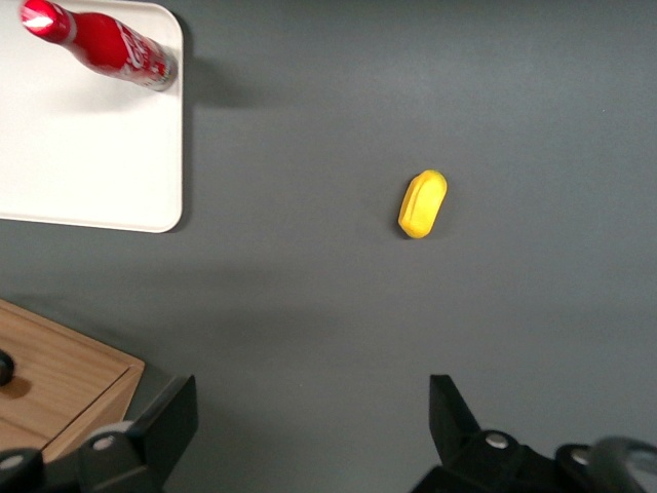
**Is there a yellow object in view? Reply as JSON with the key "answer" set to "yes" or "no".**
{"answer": "yes"}

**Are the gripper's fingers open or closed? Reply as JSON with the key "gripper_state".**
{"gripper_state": "open"}

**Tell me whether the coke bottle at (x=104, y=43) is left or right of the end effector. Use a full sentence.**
The side of the gripper that the coke bottle at (x=104, y=43) is on is the left.

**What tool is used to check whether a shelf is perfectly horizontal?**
A spirit level

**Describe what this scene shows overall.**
A plain grey surface is seen from above, with a small yellow rounded object on it and a pale tray with a red bottle in the upper left. Part of a light wooden piece with a dark knob shows in the lower left. Black gripper fingers reach in along the bottom edge.

